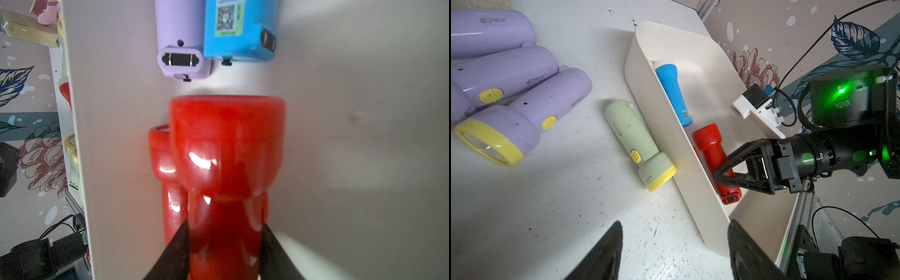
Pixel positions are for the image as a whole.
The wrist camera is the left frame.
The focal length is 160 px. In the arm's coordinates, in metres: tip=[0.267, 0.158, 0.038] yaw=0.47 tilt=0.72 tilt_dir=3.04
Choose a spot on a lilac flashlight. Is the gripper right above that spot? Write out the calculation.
Lilac flashlight: pixel (180, 36)
Going straight down, the gripper lands at: (224, 227)
Gap right in the image ≈ -0.027 m
Gap up in the image ≈ 0.108 m
Image right, in the arm's axes = (cos(yaw), sin(yaw)) = (cos(0.47), sin(0.47)) = (0.892, 0.453)
Image up, in the arm's axes = (-sin(yaw), cos(yaw)) = (-0.453, 0.892)
Move = gap right * image right + gap up * image up = -0.027 * (0.892, 0.453) + 0.108 * (-0.453, 0.892) = (-0.073, 0.084) m
New position = tip + move = (0.267, 0.158) + (-0.073, 0.084) = (0.194, 0.242) m
Length of the move = sqrt((-0.073)^2 + 0.084^2) = 0.111 m
Lined up (within 0.02 m)? 0.111 >= 0.02, so no
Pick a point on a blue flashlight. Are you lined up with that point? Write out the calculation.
Blue flashlight: pixel (238, 29)
Going straight down, the gripper lands at: (224, 227)
Gap right in the image ≈ 0.012 m
Gap up in the image ≈ 0.099 m
Image right, in the arm's axes = (cos(yaw), sin(yaw)) = (cos(0.47), sin(0.47)) = (0.892, 0.453)
Image up, in the arm's axes = (-sin(yaw), cos(yaw)) = (-0.453, 0.892)
Move = gap right * image right + gap up * image up = 0.012 * (0.892, 0.453) + 0.099 * (-0.453, 0.892) = (-0.034, 0.094) m
New position = tip + move = (0.267, 0.158) + (-0.034, 0.094) = (0.233, 0.252) m
Length of the move = sqrt((-0.034)^2 + 0.094^2) = 0.100 m
Lined up (within 0.02 m)? 0.100 >= 0.02, so no
